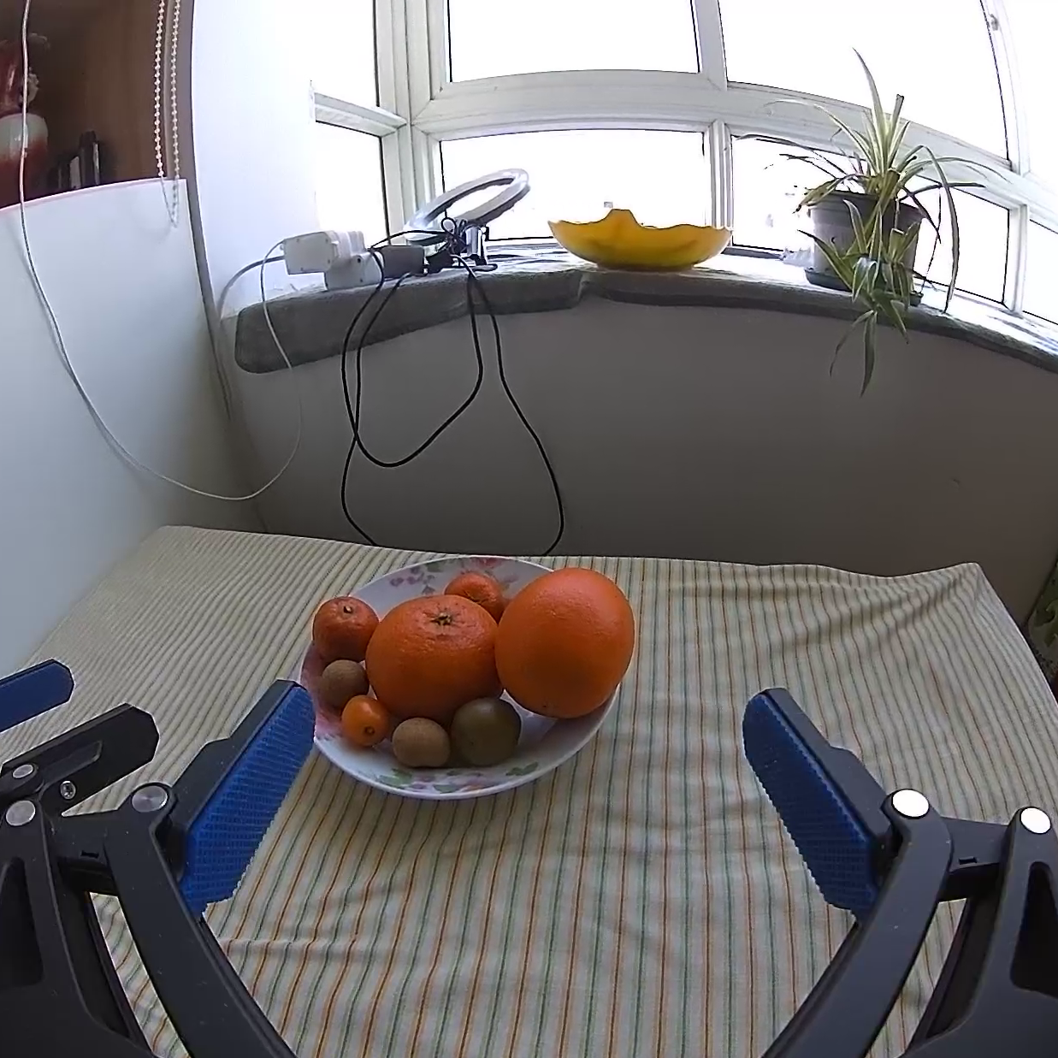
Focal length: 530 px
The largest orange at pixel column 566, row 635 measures 6.1 centimetres across.
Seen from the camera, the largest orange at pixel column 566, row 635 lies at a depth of 21.7 centimetres.
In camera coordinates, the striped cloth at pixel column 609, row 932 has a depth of 16.8 centimetres.
